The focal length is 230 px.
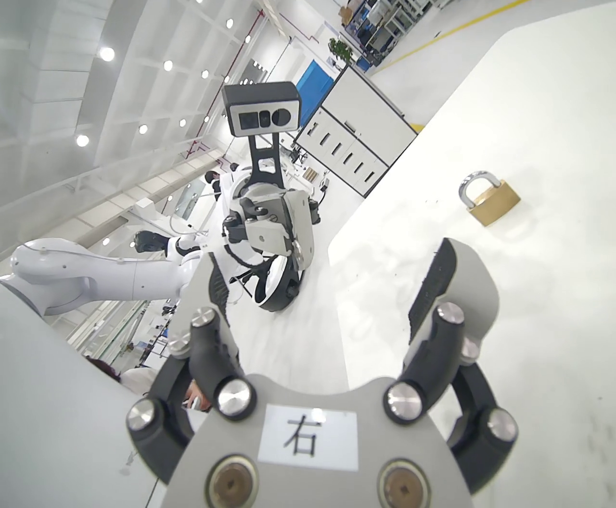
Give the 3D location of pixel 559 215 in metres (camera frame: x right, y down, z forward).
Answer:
(0.218, -0.023, 0.197)

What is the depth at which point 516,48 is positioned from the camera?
0.362m

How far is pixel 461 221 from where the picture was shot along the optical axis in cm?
29.2

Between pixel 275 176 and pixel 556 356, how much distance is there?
0.976 feet

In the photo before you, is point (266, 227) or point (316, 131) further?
point (316, 131)

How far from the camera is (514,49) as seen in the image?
0.364m

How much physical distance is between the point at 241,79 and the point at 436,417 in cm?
678.1

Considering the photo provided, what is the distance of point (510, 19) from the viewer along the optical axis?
1789 mm

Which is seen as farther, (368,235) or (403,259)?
(368,235)

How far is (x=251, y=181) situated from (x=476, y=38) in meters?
3.130

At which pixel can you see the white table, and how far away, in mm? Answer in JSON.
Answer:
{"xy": [539, 111], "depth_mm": 268}

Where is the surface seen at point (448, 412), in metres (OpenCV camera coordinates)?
(0.115, 0.150, 0.193)

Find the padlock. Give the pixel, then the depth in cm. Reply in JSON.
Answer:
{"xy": [490, 201], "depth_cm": 23.9}

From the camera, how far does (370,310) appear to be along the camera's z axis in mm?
352

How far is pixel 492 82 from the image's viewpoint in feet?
1.231

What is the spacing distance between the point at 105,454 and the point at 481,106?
739 mm

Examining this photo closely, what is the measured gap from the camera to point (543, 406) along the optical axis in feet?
0.467

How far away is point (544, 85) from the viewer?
27.7 centimetres

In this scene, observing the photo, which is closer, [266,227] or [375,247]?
[266,227]
